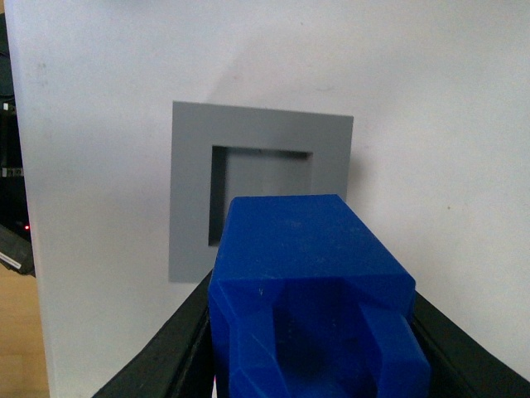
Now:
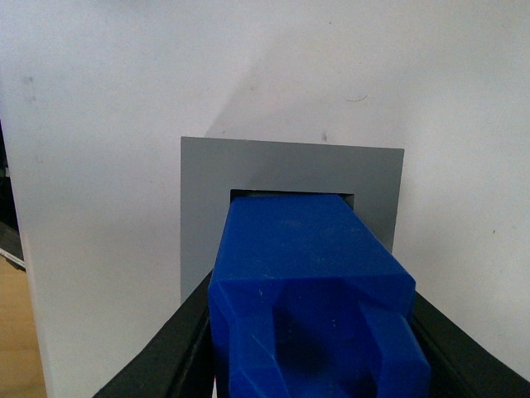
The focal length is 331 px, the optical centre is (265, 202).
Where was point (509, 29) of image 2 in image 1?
[454, 34]
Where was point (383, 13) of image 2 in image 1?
[348, 18]
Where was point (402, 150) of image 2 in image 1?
[351, 117]
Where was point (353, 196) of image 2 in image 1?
[312, 154]
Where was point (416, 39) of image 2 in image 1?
[376, 40]
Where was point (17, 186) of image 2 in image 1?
[27, 159]
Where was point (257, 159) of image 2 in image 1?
[235, 121]
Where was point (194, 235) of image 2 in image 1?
[183, 183]
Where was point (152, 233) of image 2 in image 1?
[147, 202]
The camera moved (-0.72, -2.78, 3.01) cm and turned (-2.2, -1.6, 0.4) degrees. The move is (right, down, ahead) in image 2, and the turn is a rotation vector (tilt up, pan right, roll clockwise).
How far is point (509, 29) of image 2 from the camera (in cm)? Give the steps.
Same point in image 1: (454, 34)
Lens distortion: small
Without the rotation = (454, 34) rotated by (2.2, 1.6, -0.4) degrees = (469, 13)
Parallax in x = 469 − 509 = -40 px
Pixels from centre = 469 − 265 = 204 px
Depth = (focal length × move right − pixels from centre × move ahead) / parallax = (331 × (-0.72) − 204 × 3.01) / (-40) = (-238.32 − 614.04) / (-40) = -852.36 / (-40) = 21.3 cm
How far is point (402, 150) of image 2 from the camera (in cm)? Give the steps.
Same point in image 1: (351, 117)
Lens distortion: small
Without the rotation = (351, 117) rotated by (2.2, 1.6, -0.4) degrees = (361, 102)
Parallax in y = 102 − 150 = -48 px
Pixels from centre = 102 − 202 = -100 px
Depth = (focal length × move down − pixels from centre × move ahead) / parallax = (331 × (-2.78) − (-100) × 3.01) / (-48) = (-920.18 − (-301)) / (-48) = -619.18 / (-48) = 12.9 cm
